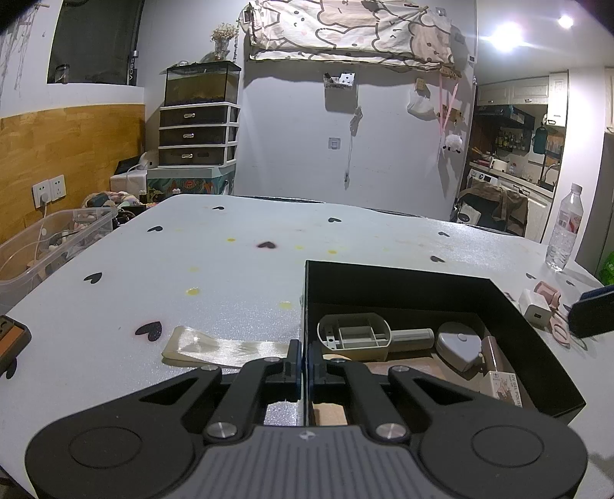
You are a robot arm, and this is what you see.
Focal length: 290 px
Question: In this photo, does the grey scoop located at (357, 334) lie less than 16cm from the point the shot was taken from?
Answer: no

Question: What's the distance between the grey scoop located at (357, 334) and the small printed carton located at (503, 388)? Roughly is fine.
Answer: 14cm

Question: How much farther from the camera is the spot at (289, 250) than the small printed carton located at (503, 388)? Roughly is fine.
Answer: 25cm

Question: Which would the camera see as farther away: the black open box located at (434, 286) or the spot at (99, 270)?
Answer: the spot at (99, 270)

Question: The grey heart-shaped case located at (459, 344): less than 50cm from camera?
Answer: yes

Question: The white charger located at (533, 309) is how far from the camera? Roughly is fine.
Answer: 30cm

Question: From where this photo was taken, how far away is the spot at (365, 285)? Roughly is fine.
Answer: 26cm

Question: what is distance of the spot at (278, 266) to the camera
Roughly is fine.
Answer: 38cm

